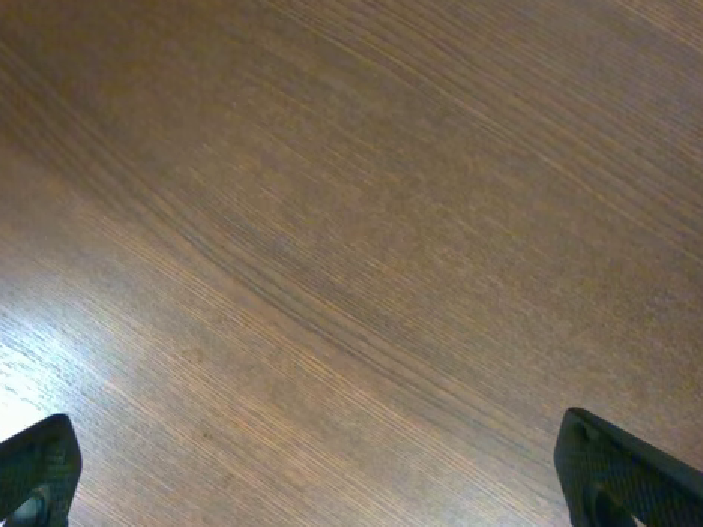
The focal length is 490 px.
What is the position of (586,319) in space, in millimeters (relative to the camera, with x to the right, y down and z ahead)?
(142, 34, 304)

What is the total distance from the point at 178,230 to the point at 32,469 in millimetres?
254

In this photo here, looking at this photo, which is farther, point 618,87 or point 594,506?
point 618,87

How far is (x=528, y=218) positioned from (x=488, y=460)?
151 mm

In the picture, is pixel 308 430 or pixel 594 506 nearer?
pixel 594 506

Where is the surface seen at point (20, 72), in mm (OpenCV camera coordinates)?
(-232, -134, 325)

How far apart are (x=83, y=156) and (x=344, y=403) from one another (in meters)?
0.241

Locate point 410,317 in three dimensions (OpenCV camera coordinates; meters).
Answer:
(0.037, 0.034, 0.309)

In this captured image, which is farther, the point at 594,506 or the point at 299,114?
the point at 299,114

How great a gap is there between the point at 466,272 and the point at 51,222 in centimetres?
27.9

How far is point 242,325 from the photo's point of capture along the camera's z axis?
1.030 ft

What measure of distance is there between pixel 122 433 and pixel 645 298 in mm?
344

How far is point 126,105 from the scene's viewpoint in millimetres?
320

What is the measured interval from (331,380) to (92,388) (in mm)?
163

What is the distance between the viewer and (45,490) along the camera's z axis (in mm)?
81

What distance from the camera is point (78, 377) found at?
0.320 m

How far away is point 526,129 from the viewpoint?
30.7 centimetres

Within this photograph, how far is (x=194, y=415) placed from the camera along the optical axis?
1.034 ft

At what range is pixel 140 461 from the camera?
317 mm

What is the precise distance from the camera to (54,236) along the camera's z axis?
321mm

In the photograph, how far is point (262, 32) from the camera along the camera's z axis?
1.040 feet
